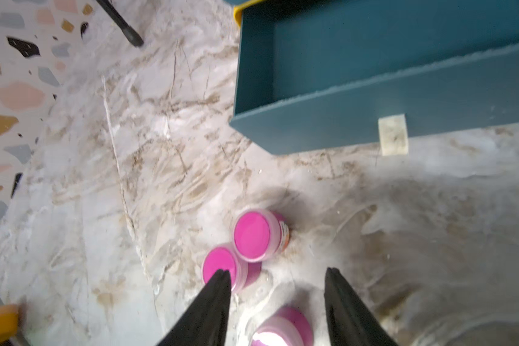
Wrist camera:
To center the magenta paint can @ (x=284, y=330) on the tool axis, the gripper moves 0.1 inches to the right and 2.0 inches down.
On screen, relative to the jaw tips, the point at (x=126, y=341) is lower.
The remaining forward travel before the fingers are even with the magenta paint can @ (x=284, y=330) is 0.2 inches.
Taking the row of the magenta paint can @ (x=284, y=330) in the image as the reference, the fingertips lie above it.
